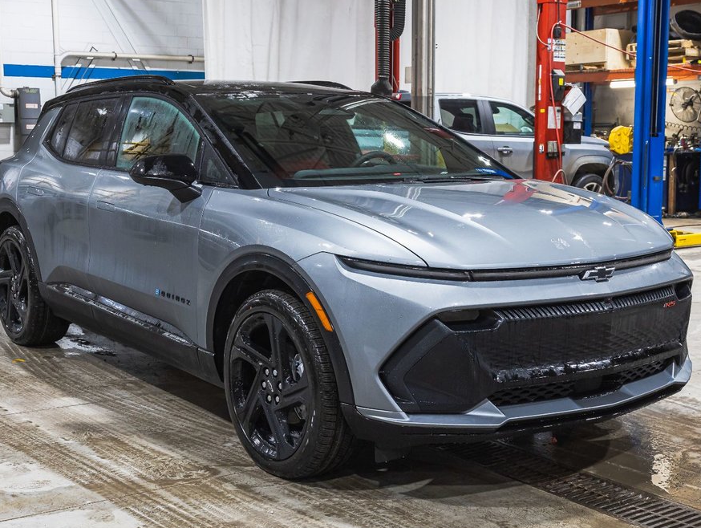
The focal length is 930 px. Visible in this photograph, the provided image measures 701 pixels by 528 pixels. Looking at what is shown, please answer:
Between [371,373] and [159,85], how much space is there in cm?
202

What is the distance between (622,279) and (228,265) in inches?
56.1

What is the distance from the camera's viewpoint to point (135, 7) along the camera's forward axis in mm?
17496

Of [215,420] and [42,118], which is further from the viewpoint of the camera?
[42,118]

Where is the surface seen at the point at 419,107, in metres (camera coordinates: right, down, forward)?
(0.69, -1.58, 9.42)

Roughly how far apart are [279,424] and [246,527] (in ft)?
1.52

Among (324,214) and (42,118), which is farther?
(42,118)

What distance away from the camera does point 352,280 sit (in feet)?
9.81

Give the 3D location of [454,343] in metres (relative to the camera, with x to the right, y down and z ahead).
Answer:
(0.32, 0.24, 2.87)

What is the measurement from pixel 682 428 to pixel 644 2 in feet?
23.9

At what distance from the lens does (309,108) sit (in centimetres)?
422

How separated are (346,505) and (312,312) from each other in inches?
26.5

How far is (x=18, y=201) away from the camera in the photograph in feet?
17.3

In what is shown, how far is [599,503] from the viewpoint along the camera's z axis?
10.5ft

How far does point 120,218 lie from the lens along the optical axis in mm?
4220

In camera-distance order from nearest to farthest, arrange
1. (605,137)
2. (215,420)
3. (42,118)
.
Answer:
(215,420)
(42,118)
(605,137)

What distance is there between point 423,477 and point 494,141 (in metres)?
9.49

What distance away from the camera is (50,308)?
17.4 feet

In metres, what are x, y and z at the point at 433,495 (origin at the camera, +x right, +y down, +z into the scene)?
(0.29, 0.82, 3.27)

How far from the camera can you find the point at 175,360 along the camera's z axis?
397 centimetres

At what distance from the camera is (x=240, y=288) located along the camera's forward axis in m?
3.55

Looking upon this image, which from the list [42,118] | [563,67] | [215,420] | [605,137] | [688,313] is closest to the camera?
[688,313]

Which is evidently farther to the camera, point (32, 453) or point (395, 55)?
point (395, 55)
